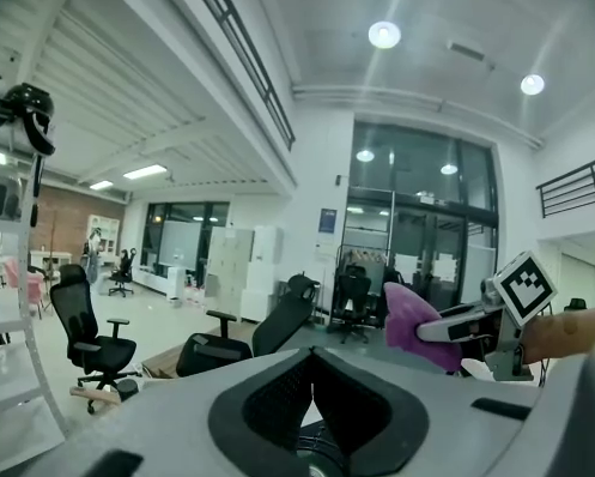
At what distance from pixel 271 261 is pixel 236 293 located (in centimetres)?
84.2

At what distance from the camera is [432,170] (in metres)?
3.282

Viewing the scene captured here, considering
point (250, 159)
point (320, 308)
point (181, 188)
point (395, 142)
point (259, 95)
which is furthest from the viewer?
point (181, 188)

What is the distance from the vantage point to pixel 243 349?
46.49 inches

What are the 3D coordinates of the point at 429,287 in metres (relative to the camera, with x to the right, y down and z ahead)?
(2.555, 0.892, 2.939)

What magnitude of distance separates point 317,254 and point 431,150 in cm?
351.2

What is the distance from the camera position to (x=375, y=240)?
128.25 inches

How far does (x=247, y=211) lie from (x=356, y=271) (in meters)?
2.433

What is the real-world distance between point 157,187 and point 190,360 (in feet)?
17.027

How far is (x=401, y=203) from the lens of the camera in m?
3.287

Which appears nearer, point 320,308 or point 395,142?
point 320,308

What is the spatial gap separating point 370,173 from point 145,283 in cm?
630.4

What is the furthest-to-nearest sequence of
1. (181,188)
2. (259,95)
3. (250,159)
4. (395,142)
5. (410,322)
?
(181,188), (395,142), (250,159), (259,95), (410,322)

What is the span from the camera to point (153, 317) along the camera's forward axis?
8.465 feet

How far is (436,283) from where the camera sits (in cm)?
292.0

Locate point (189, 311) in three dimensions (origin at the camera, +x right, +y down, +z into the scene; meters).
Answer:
(-2.178, 1.400, 3.168)

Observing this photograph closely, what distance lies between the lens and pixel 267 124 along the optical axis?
1.996m

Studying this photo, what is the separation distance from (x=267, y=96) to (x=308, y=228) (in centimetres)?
226.2

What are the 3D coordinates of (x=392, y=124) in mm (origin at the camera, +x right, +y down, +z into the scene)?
(2107, -2677, 3559)

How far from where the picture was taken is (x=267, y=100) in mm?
2403

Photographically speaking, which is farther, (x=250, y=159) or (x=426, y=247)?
(x=426, y=247)

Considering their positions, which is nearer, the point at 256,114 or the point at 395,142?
the point at 256,114

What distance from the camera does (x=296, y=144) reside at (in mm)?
3687
